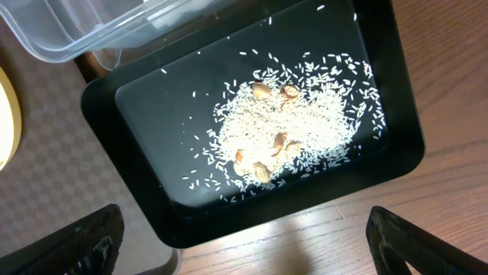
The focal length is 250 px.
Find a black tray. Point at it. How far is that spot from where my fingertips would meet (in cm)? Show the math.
Where the fingertips would meet: at (240, 227), depth ≈ 9.5 cm
Black tray: at (114, 107), depth ≈ 25.3 cm
Forward = object depth - fingertip depth = 25.3 - 9.5 = 15.8 cm
Right of the fingertips ≈ -13.0 cm
Down from the fingertips ≈ -6.5 cm
Straight-line distance = √(forward² + right² + down²) = √(15.8² + (-13.0)² + (-6.5)²) = 21.5 cm
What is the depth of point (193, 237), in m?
0.267
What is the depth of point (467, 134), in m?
0.252
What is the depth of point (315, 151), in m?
0.261
